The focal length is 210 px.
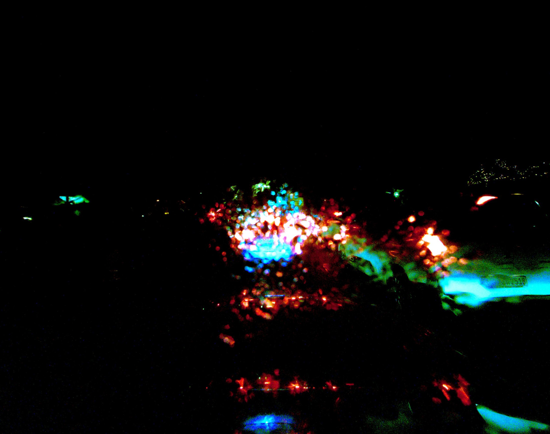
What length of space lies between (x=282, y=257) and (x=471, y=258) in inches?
155

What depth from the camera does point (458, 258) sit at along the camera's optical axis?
2601mm

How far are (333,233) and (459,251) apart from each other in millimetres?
7221

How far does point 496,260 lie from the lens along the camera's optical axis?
2571 mm

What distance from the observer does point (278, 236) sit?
5800 mm

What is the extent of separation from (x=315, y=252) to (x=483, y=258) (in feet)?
20.9

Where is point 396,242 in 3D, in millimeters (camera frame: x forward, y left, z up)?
(3323, -1891, -419)

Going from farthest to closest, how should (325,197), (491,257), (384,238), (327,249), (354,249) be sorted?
(325,197) → (327,249) → (354,249) → (384,238) → (491,257)

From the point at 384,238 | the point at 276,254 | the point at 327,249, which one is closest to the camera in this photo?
the point at 384,238

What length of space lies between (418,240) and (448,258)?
0.37 metres

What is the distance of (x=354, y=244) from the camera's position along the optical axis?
5099 mm

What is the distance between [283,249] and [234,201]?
10.5 meters

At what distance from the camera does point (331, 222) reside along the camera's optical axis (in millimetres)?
9857

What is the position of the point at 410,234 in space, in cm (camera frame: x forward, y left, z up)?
(299, -191, -27)

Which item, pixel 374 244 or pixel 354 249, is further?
pixel 354 249

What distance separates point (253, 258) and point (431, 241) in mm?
4117

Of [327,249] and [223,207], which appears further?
[223,207]

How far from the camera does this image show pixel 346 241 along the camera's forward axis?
5767 mm

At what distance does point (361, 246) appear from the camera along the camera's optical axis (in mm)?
4643

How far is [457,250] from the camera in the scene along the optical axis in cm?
262

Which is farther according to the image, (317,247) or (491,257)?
(317,247)

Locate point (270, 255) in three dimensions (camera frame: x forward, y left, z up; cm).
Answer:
(563, 24, -108)

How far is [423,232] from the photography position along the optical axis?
280 cm
